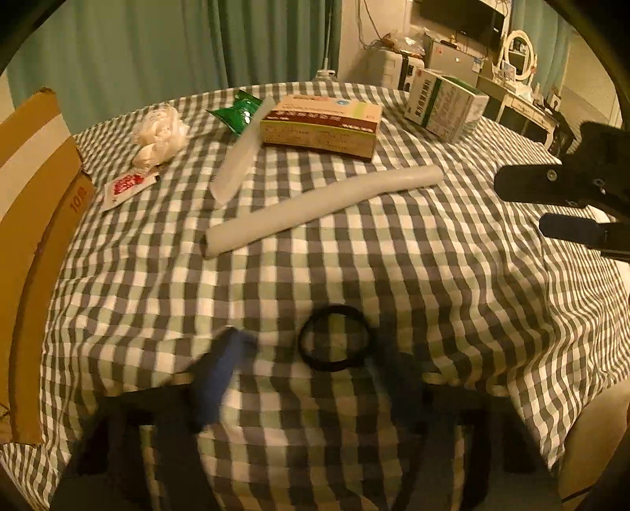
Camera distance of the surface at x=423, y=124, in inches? Its depth is about 9.0 inches.
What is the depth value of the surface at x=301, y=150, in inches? Estimated at 7.7 inches.
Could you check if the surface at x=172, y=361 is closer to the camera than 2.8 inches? nope
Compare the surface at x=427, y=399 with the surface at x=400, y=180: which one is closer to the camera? The surface at x=427, y=399 is closest.
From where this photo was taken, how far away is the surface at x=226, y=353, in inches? 3.5 inches or so.
